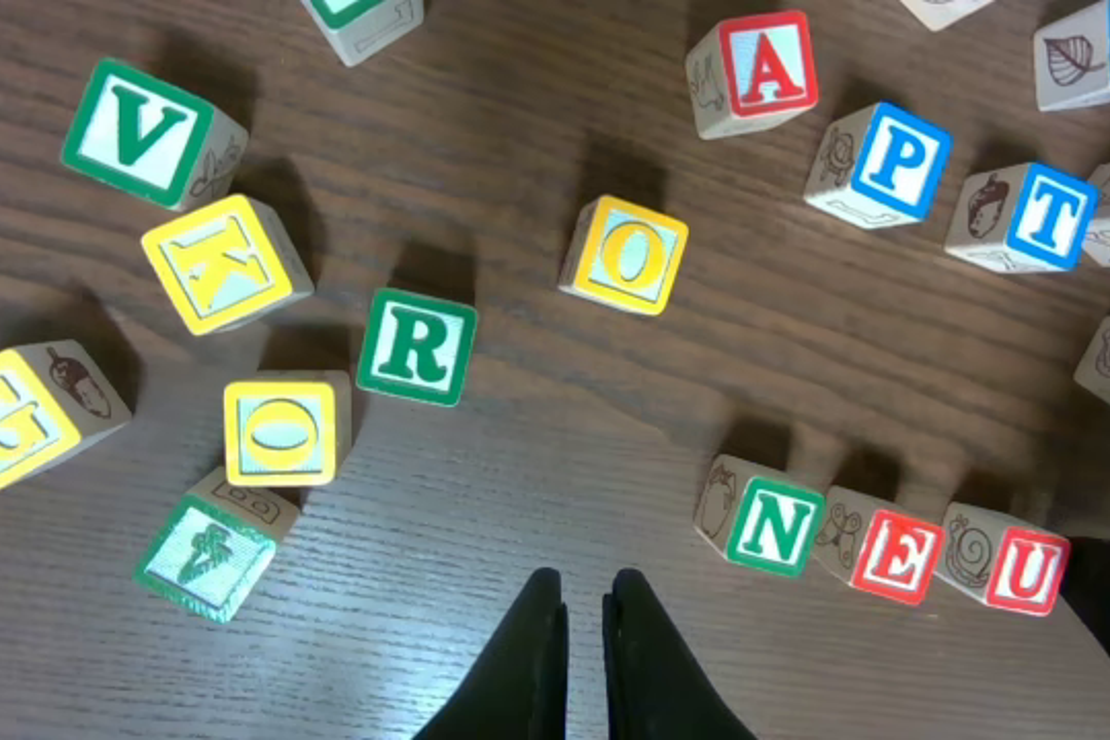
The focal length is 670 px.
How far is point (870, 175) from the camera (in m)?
0.213
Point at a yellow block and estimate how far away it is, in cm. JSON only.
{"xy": [3, 430], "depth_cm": 17.6}
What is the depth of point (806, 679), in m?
0.265
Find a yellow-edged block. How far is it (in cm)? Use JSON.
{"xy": [220, 253], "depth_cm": 18.0}
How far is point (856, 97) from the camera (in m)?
0.241
